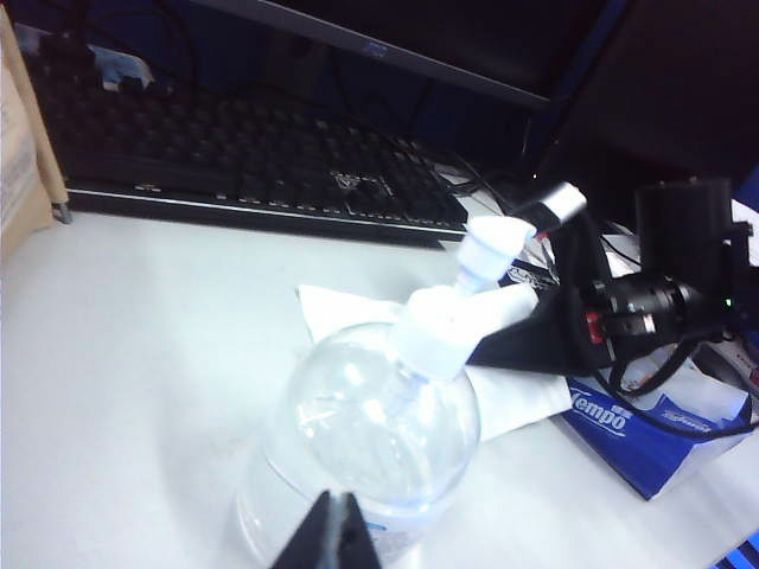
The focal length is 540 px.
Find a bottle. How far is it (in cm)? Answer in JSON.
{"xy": [375, 420], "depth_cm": 19.1}
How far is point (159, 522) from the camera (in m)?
0.22
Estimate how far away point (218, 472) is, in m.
0.25
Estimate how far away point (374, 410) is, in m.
0.19
